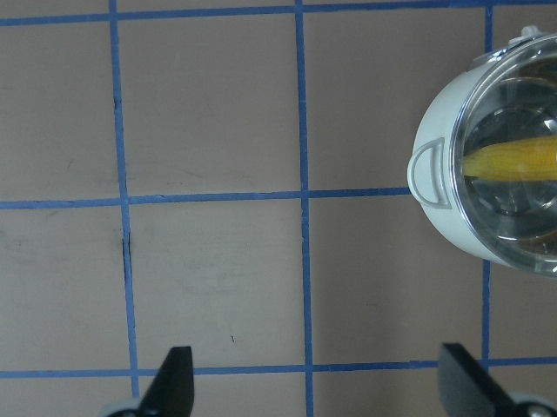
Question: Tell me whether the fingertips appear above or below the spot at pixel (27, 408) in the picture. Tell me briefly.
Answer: The fingertips appear above the spot at pixel (27, 408) in the picture.

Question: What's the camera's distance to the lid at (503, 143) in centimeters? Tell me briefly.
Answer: About 45 cm from the camera.

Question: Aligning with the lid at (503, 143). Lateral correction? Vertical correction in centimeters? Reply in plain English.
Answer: Needs 24 cm to the right and 10 cm up to point at the lid at (503, 143).

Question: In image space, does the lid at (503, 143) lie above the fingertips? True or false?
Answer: True.

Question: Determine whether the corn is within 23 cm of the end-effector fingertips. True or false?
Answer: false

